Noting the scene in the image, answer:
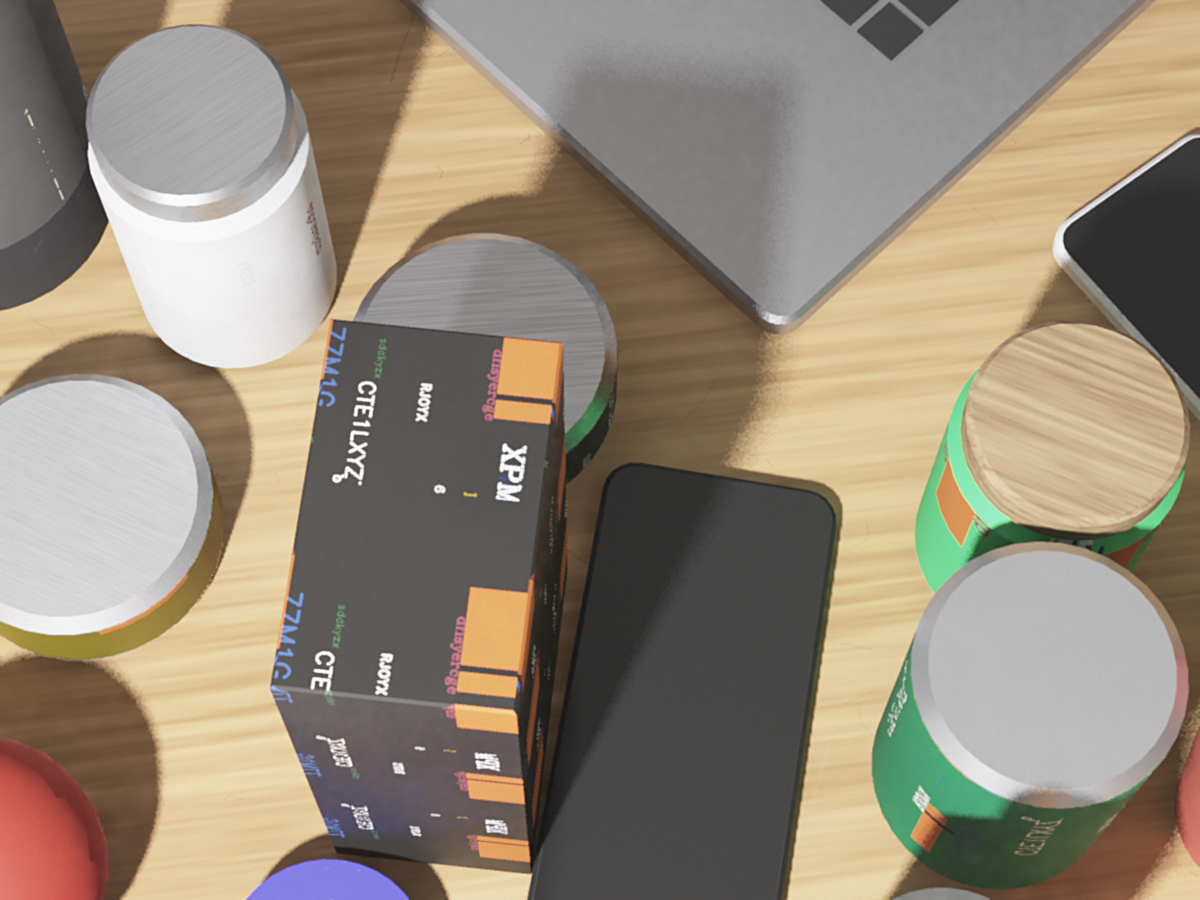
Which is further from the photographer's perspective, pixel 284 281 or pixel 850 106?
pixel 850 106

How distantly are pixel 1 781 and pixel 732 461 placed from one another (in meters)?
0.251

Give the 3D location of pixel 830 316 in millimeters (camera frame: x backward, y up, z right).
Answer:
(-828, 44, 76)

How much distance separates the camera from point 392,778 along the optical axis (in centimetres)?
66.6

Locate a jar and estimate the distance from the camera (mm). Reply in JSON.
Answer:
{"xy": [212, 194], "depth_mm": 714}

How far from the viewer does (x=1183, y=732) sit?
2.548ft

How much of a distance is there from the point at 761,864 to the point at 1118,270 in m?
0.232

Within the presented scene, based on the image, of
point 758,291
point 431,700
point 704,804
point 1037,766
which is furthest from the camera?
point 758,291

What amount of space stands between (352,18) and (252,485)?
0.573 feet

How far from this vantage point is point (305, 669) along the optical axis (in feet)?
1.965

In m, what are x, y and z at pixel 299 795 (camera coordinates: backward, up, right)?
(-0.768, -0.105, -0.092)

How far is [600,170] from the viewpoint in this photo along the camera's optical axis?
83.6cm

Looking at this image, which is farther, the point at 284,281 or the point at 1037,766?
the point at 284,281

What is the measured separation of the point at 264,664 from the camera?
2.569 feet

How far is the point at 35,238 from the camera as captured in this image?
0.798 metres

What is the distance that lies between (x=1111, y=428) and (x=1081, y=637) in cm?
6.4

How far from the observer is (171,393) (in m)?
0.817

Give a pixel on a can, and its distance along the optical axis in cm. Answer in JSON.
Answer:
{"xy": [1026, 714], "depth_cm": 66.4}

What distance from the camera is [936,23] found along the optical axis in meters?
0.856
